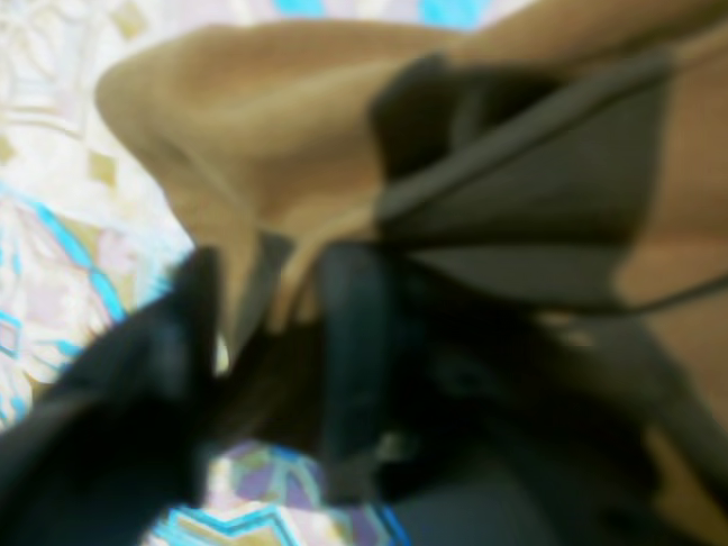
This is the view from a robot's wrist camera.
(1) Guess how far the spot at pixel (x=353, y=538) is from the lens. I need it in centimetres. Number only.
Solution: 16.1
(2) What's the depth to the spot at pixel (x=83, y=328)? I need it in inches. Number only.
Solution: 6.4
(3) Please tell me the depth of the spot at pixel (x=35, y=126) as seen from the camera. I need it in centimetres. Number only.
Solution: 15.1
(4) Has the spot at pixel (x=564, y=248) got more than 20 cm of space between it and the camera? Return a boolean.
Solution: False
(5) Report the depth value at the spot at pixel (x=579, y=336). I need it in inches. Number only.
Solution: 5.0
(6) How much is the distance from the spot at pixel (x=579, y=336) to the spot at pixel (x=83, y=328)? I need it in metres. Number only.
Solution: 0.127
